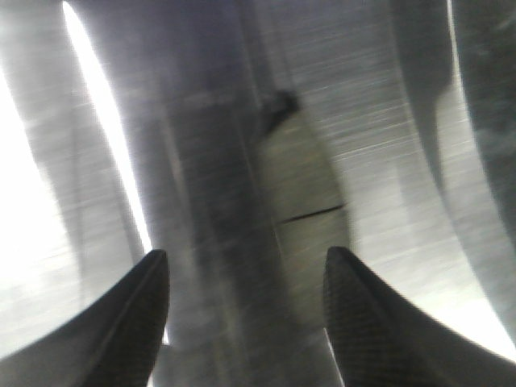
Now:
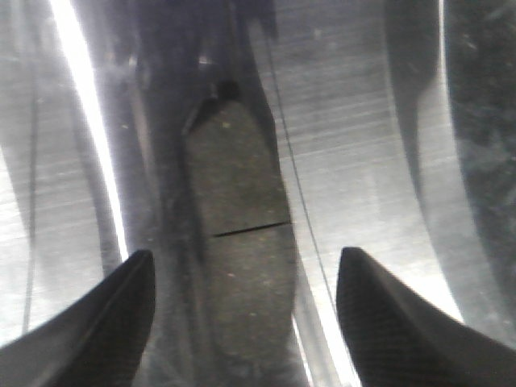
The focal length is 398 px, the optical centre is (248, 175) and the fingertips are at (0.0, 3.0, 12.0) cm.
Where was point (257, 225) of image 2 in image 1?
[318, 210]
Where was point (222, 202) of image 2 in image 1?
[291, 192]
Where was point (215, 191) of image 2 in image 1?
[286, 184]
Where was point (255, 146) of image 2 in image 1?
[314, 146]
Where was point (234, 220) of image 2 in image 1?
[300, 206]
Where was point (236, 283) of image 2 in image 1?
[304, 260]
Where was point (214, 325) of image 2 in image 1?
[288, 297]
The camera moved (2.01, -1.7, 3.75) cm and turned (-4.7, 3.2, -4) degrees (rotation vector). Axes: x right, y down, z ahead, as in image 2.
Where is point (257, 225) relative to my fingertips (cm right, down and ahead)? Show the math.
Match in image 1: (318, 210)
Lens distortion: small
Without the rotation = (318, 210) rotated by (4.7, -3.2, 4) degrees = (294, 181)
Disparity in y = 181 − 225 = -44 px
Pixels from centre = 181 − 175 = 6 px
Depth = (focal length × move down − pixels from centre × move ahead) / disparity = (398 × (-1.7) − 6 × 3.75) / (-44) = (-676.6 − 22.5) / (-44) = -699.1 / (-44) = 15.9 cm
Right of the camera = (x − centre x) × depth / focal length = (257 − 248) × 15.9 / 398 = 0.4 cm
Down from the camera = (y − centre y) × depth / focal length = (225 − 175) × 15.9 / 398 = 2.0 cm
From the fingertips = (right, down, depth) − fingertips = (0.4, 2.0, 15.9) − (0.0, 3.0, 12.0) = (0.4, -1.0, 3.9) cm
Between the fingers? no
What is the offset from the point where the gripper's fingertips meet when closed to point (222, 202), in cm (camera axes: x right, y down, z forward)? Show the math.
Match in image 1: (291, 192)
Lens distortion: small
Without the rotation = (291, 192) rotated by (4.7, -3.2, 4) degrees = (268, 162)
Disparity in x = 268 − 222 = 46 px
Pixels from centre = 268 − 248 = 20 px
Depth = (focal length × move right − pixels from centre × move ahead) / disparity = (398 × 2.01 − 20 × 3.75) / 46 = (799.98 − 75) / 46 = 724.98 / 46 = 15.8 cm
Right of the camera = (x − centre x) × depth / focal length = (222 − 248) × 15.8 / 398 = -1.0 cm
Down from the camera = (y − centre y) × depth / focal length = (202 − 175) × 15.8 / 398 = 1.1 cm
From the fingertips = (right, down, depth) − fingertips = (-1.0, 1.1, 15.8) − (0.0, 3.0, 12.0) = (-1.0, -1.9, 3.8) cm
Between the fingers? no
